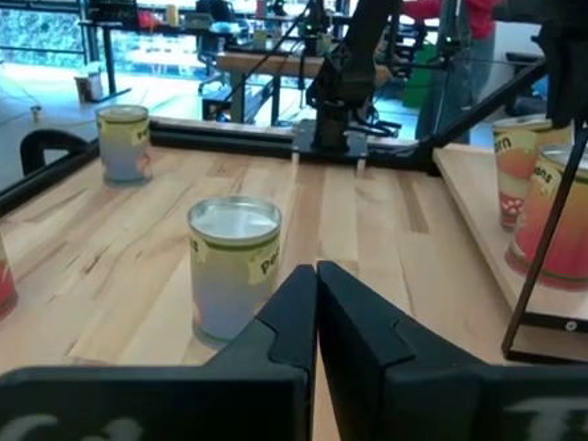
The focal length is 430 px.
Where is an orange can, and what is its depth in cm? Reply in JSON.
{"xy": [524, 133], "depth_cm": 38.2}
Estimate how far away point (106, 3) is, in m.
3.672
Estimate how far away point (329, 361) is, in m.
0.090
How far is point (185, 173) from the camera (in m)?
0.638
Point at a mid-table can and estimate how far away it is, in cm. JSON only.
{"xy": [235, 222], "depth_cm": 30.3}
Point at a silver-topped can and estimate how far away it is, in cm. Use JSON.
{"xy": [120, 120], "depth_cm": 54.1}
